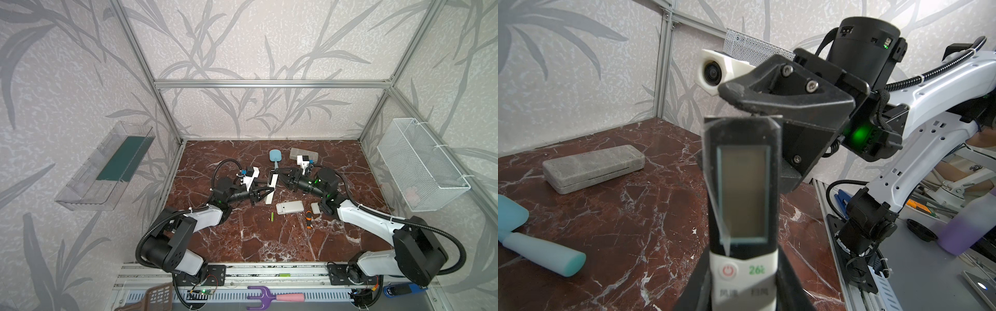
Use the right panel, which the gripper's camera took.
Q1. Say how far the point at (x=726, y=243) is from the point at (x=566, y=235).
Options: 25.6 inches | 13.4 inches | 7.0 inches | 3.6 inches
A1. 13.4 inches

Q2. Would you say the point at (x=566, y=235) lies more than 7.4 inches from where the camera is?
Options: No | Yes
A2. Yes

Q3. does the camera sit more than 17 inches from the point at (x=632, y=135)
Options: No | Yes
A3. Yes

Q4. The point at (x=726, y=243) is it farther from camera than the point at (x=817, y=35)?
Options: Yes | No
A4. No

